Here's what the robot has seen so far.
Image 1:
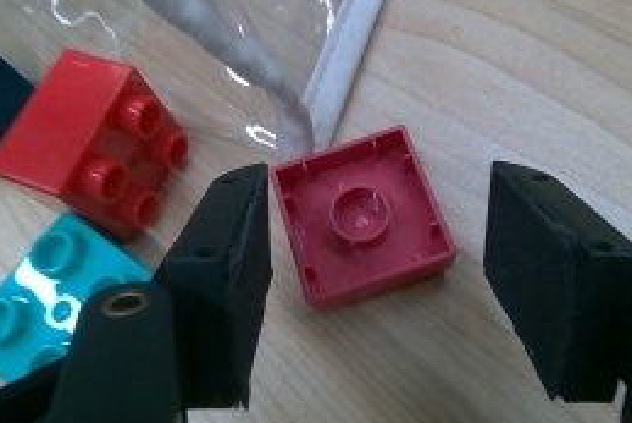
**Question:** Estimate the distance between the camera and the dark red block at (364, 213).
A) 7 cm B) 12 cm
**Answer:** B

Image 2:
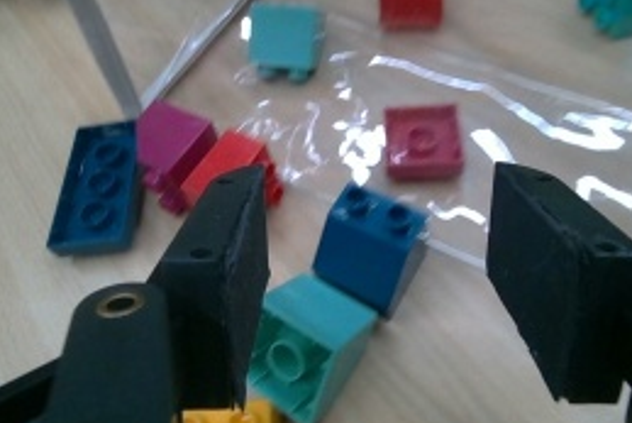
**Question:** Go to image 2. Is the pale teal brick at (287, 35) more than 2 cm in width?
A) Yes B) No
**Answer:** A

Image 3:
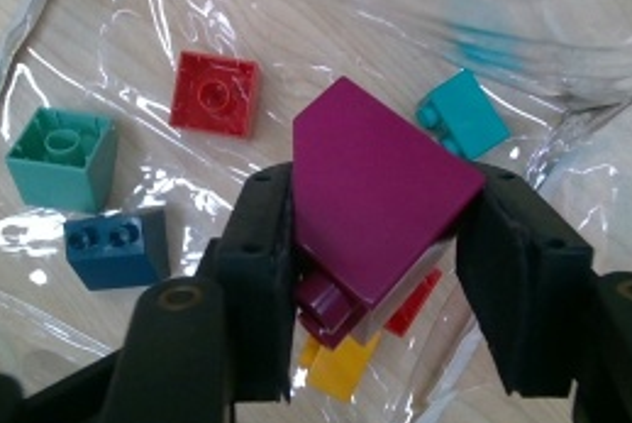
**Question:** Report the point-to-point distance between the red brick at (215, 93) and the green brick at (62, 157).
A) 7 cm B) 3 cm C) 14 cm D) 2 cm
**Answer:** A

